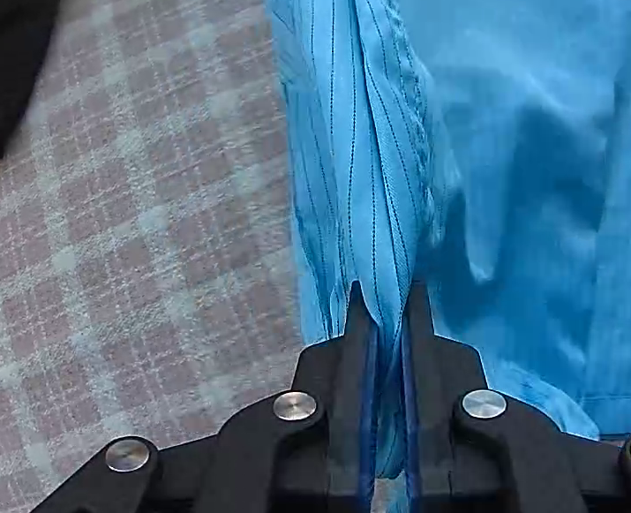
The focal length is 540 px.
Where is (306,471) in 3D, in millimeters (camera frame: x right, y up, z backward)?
(-2, -32, -76)

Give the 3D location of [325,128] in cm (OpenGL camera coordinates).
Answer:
(0.2, 2.7, -11.4)

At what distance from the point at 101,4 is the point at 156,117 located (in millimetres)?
81

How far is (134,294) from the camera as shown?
0.757 ft

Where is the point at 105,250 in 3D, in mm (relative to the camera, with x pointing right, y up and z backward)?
(-95, 0, -235)

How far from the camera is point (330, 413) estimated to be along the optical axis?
0.277ft

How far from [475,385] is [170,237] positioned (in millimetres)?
173

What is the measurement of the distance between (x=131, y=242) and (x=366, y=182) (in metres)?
0.155

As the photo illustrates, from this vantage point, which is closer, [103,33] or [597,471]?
[597,471]

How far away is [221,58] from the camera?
243mm

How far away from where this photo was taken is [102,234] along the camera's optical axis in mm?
236

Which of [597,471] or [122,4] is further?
[122,4]

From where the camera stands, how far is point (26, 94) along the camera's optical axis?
24.8 cm

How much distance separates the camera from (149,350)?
227mm

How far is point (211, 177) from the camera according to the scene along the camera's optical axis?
0.235 meters

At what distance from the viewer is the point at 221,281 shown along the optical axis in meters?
0.228

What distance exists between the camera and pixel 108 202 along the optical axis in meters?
0.238

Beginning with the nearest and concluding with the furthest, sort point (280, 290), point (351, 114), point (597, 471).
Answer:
point (597, 471) → point (351, 114) → point (280, 290)

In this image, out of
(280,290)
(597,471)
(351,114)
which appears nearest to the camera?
(597,471)

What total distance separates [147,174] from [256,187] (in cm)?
5.2

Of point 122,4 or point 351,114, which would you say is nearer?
point 351,114

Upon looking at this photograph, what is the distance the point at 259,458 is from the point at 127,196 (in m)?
0.189

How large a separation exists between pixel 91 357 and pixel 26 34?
17.3 centimetres
